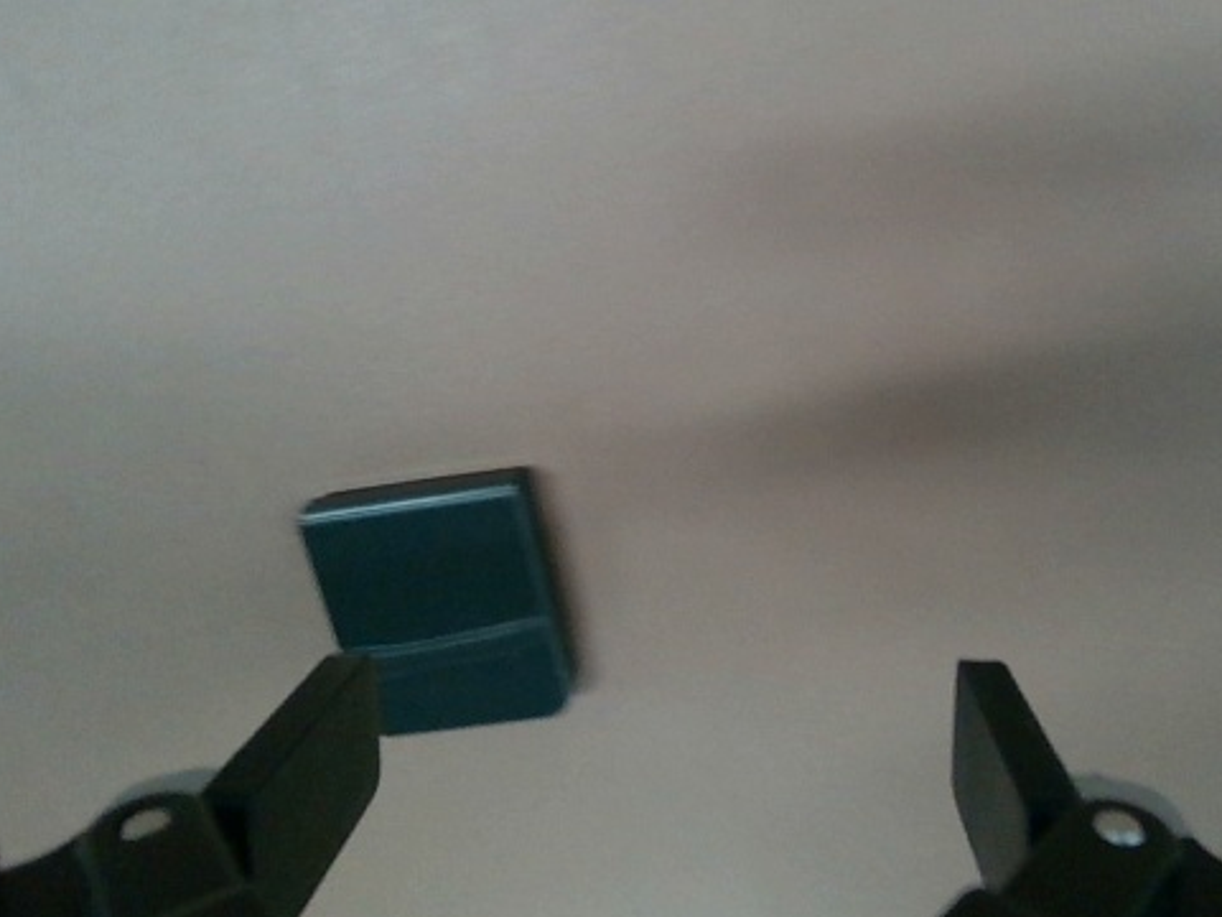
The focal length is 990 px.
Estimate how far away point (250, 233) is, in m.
0.29
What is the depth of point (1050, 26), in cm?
27.0
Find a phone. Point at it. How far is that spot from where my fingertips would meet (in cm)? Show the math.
Where the fingertips would meet: at (674, 686), depth: about 16.4 cm
Phone: at (441, 594), depth: about 30.5 cm
Ahead = object depth - fingertip depth = 30.5 - 16.4 = 14.1 cm
Right of the fingertips: about -8.1 cm
Down from the fingertips: about 2.3 cm
Total distance = sqrt(ahead^2 + right^2 + down^2) = sqrt(14.1^2 + (-8.1)^2 + 2.3^2) = 16.4 cm
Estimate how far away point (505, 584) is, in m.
0.30
